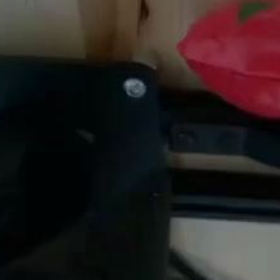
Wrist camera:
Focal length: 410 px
The photo places the point at [78, 47] at a depth of 20.2 centimetres.
The photo places the point at [149, 73] at a depth of 17.8 centimetres.
The camera sees the point at [16, 209] at a depth of 16.2 centimetres.
The point at [124, 107] lies at a distance from the point at [90, 174] of about 3.7 centimetres.
The range from the camera to the point at [90, 174] is 20.1 centimetres.
In terms of distance to the camera, between the point at [114, 173] and the point at [214, 248] the larger belongs to the point at [214, 248].
From where the picture was taken, the point at [124, 107] is about 18.8 centimetres away.
